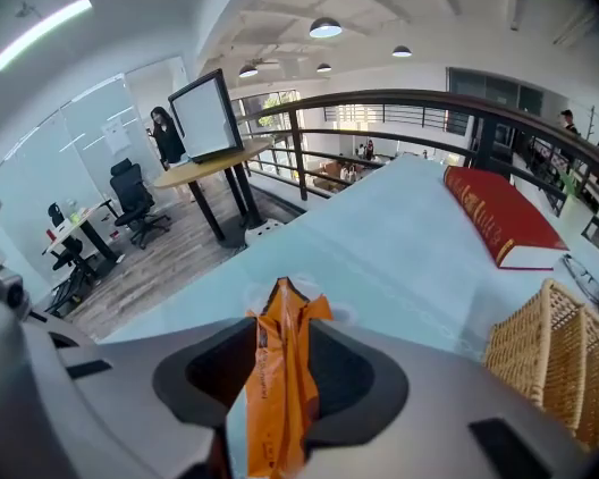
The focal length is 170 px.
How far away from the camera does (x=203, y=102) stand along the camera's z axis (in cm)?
68.1

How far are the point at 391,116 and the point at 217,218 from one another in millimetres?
5951

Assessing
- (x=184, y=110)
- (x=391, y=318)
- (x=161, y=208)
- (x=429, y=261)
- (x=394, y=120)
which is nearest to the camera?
(x=391, y=318)

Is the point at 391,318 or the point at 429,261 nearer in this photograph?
the point at 391,318

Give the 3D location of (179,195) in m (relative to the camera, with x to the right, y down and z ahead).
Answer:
(-2.168, -0.798, 2.632)

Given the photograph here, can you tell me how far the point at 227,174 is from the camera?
1467mm

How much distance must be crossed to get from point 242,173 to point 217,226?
22.33 inches

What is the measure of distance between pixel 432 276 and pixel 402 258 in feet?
0.159

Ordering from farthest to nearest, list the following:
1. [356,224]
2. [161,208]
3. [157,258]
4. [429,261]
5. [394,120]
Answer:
[394,120]
[161,208]
[157,258]
[356,224]
[429,261]

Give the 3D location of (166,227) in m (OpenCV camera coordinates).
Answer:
(-1.835, -0.160, 1.963)

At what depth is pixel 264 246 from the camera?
284mm

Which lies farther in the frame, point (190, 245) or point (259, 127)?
point (259, 127)

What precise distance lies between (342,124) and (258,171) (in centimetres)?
471.9

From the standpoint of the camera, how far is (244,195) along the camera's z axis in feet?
4.158

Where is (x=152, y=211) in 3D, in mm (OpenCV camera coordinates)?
(-2449, -462, 2260)

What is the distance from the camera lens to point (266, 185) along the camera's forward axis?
214.4cm

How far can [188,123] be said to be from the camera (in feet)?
2.519

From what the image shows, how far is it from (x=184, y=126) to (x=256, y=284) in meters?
1.123

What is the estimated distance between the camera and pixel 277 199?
1.915 m

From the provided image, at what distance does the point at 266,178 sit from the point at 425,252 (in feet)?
7.707

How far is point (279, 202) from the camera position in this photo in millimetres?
1886

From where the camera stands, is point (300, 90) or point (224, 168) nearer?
point (224, 168)

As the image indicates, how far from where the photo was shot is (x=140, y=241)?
169.7cm
